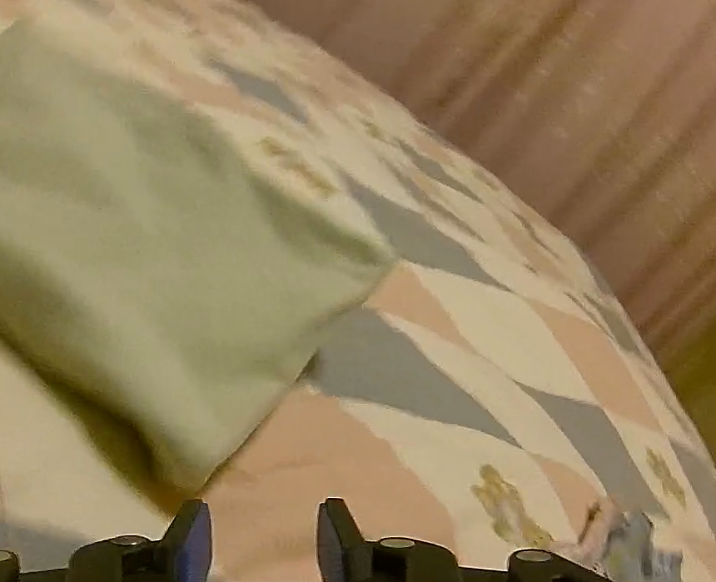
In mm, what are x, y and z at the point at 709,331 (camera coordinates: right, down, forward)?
(1237, 100, 1929)

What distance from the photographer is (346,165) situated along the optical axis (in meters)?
0.665

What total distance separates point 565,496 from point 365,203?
1.089 feet

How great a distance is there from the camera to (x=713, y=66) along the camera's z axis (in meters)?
1.680

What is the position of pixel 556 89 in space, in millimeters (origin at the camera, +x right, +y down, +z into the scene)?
(629, -638, 1816)

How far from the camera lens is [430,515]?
256 mm

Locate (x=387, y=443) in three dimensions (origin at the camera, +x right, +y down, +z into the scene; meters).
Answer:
(0.014, 0.070, 0.283)

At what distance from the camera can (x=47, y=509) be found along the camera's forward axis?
0.482 feet

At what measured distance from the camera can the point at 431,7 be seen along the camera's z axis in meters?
1.803

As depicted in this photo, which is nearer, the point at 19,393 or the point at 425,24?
the point at 19,393

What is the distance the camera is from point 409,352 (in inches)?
15.40

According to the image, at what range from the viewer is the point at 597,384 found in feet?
1.903

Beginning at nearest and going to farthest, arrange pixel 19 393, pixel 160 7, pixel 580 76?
pixel 19 393
pixel 160 7
pixel 580 76

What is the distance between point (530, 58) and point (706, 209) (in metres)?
0.758

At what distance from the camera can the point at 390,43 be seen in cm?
185.8

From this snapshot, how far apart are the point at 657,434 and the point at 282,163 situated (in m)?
0.467

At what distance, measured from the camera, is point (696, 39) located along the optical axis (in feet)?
5.451

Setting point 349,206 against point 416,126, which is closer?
point 349,206

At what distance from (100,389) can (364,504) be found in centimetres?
11.5

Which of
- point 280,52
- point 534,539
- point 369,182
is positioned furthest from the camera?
point 280,52

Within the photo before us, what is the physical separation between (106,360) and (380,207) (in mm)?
444

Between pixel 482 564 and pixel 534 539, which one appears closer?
pixel 482 564

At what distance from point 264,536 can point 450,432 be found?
0.156 m
